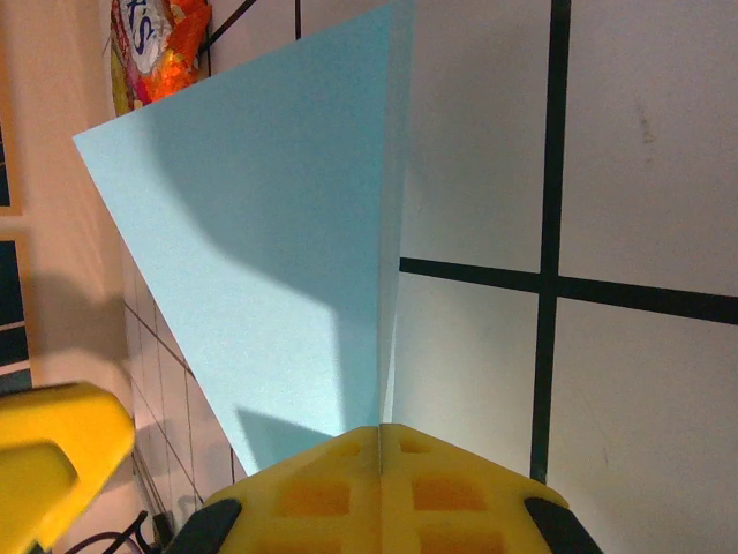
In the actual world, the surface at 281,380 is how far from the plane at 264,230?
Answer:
Roughly 3.9 cm.
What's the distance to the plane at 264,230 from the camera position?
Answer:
Roughly 10.7 cm.
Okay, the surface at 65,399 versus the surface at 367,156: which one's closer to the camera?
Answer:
The surface at 367,156.
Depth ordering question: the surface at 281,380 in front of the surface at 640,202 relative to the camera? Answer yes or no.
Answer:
No.
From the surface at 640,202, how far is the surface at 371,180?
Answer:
Roughly 5.3 cm.
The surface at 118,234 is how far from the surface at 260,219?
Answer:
Roughly 62.2 cm.
